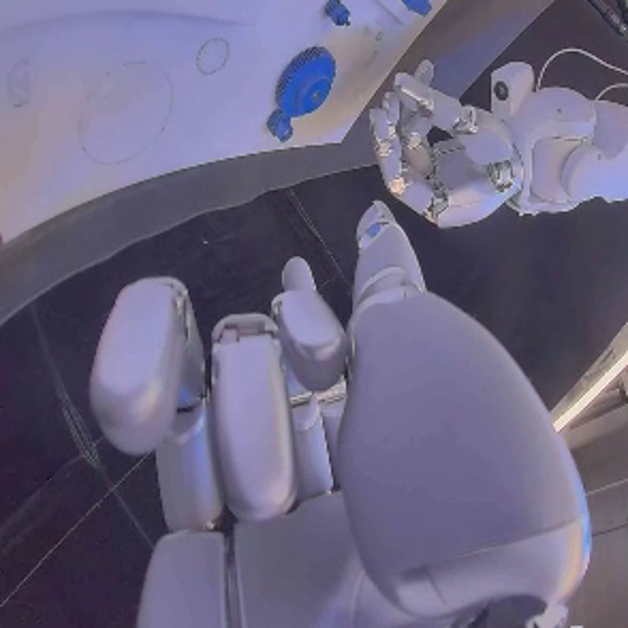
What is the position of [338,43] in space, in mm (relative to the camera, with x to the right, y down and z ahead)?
(12, -203, 226)

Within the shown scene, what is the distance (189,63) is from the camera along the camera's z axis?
15.5 centimetres

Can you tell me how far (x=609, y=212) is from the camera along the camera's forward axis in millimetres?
586

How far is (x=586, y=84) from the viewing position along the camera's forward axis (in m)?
0.386

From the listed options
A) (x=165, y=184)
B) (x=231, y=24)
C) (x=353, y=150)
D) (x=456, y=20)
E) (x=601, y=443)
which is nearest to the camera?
(x=231, y=24)

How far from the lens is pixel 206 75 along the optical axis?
173mm

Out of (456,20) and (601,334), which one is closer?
(456,20)

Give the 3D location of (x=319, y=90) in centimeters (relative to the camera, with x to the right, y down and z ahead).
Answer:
(-0.2, -16.5, 23.8)

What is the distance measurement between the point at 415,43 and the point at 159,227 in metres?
0.348

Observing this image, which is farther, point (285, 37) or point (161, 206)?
point (161, 206)

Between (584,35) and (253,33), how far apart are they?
78.3 cm

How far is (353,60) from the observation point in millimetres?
261

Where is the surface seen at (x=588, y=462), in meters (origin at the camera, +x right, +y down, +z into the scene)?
(2.460, 1.151, 1.688)

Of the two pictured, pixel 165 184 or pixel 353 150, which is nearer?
pixel 165 184

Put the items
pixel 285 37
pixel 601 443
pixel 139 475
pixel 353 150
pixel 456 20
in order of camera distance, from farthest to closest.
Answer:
pixel 601 443
pixel 139 475
pixel 353 150
pixel 456 20
pixel 285 37

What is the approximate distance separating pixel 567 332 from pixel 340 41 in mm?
1136

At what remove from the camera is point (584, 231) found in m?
0.661

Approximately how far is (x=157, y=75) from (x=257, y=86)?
0.302 ft

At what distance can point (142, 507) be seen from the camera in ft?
1.793

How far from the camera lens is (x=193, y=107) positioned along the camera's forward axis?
0.188m

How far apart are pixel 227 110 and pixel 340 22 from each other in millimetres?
106

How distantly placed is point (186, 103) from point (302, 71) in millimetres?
99

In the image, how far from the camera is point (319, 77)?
8.97 inches
